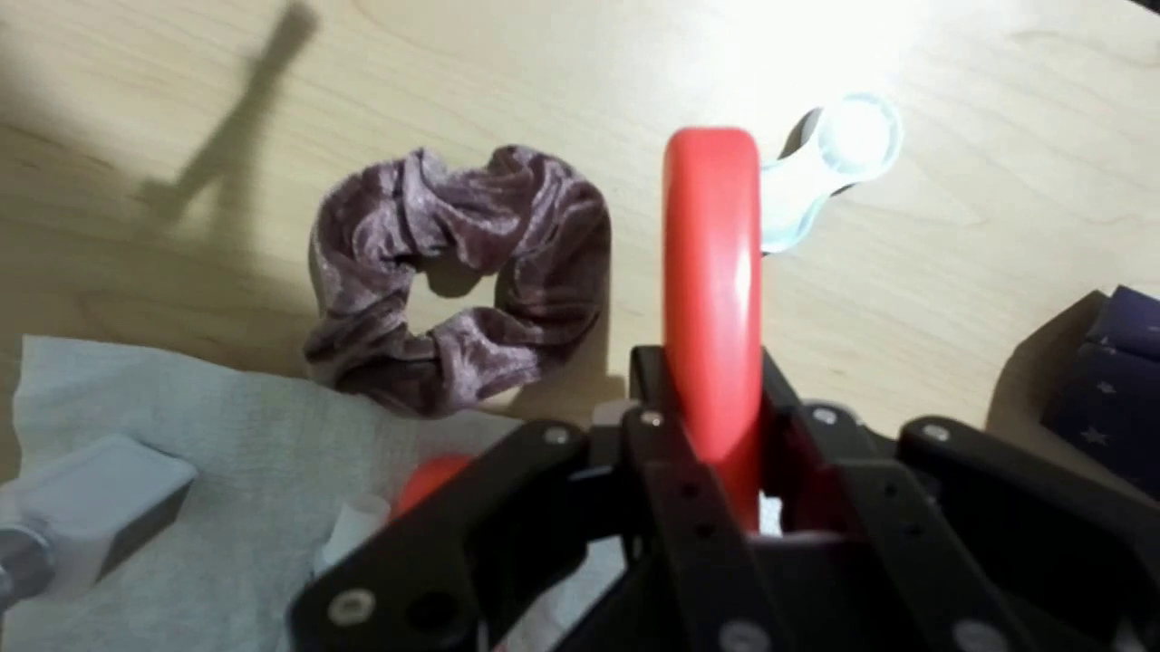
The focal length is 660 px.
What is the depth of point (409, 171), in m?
0.202
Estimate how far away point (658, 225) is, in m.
0.239
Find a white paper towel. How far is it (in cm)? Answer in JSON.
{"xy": [292, 446], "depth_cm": 24.2}
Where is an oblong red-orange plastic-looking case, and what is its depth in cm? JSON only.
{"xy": [710, 155], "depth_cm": 14.1}
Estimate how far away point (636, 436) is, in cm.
12.1
